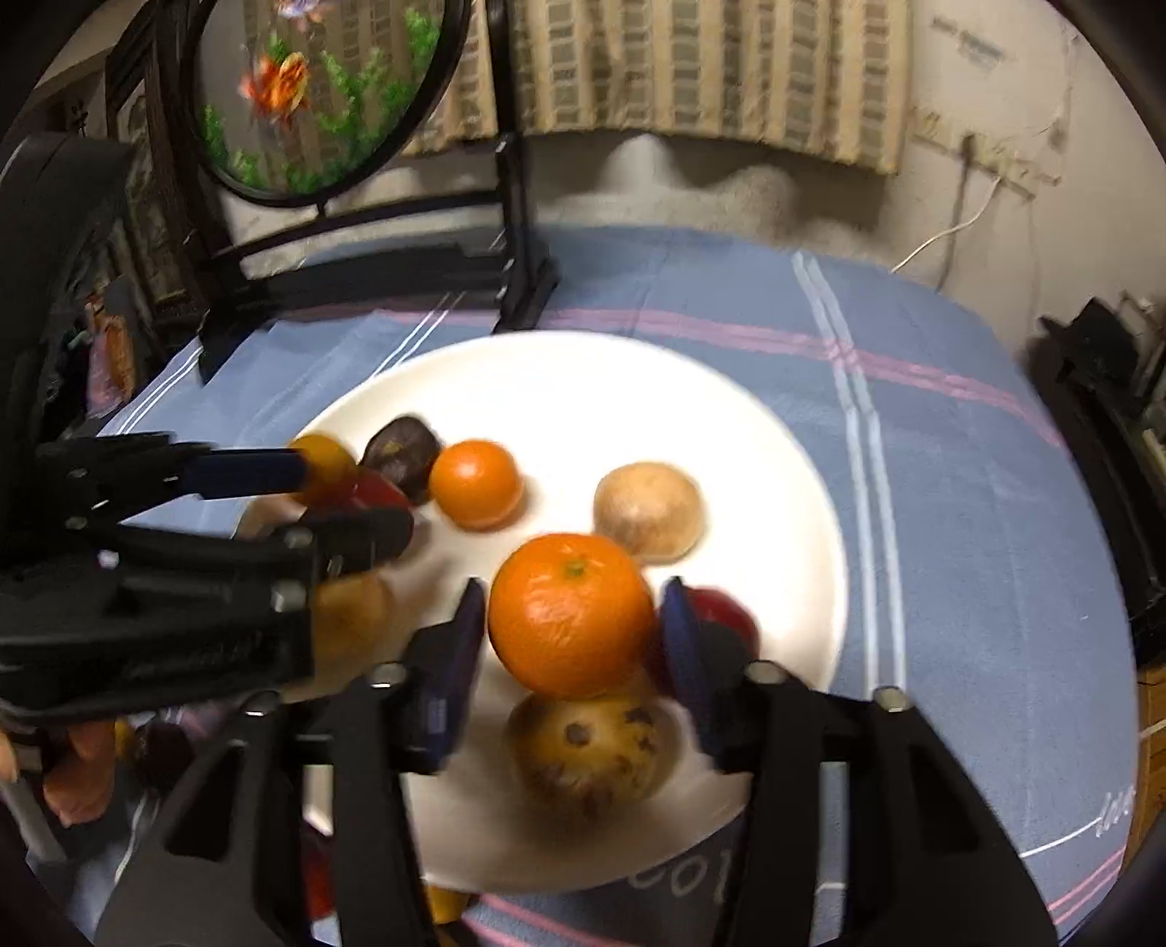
The vertical direction in the picture that takes the white plate seen at (x=576, y=406) to the spotted brown fruit seen at (x=589, y=757) is down.
Pushing the spotted brown fruit seen at (x=589, y=757) to the white plate seen at (x=576, y=406) moves it, in depth from the camera, farther
the white plate seen at (x=576, y=406) is the destination; in depth from the camera, the orange fruit seen at (x=573, y=616) goes farther
Toward the orange fruit seen at (x=573, y=616), the white plate seen at (x=576, y=406) must move in the image in this vertical direction: down.
